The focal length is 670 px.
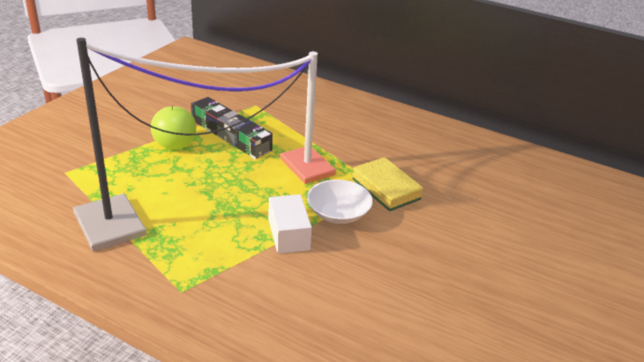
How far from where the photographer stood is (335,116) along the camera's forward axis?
142.2 centimetres

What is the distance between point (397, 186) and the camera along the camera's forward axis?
1.175 metres

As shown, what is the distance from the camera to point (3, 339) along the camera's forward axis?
1735 mm

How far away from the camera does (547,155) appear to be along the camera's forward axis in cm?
134.1

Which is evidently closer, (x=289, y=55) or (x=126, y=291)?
(x=126, y=291)

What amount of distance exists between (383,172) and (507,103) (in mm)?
380

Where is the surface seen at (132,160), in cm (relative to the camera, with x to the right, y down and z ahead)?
(-35.0, -3.8, 124.3)

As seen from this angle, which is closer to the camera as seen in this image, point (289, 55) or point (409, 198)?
point (409, 198)

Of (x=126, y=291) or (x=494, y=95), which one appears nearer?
(x=126, y=291)

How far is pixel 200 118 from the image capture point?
1345 mm

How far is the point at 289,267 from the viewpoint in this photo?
1.031 meters

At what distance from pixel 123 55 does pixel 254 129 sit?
0.372 m

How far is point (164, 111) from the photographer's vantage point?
124.7 centimetres

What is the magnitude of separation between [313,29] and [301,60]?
481mm

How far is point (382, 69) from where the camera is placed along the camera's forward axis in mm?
1527

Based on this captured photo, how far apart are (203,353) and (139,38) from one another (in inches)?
61.30

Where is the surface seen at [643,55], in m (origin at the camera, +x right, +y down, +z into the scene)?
(0.596, -0.234, 1.230)
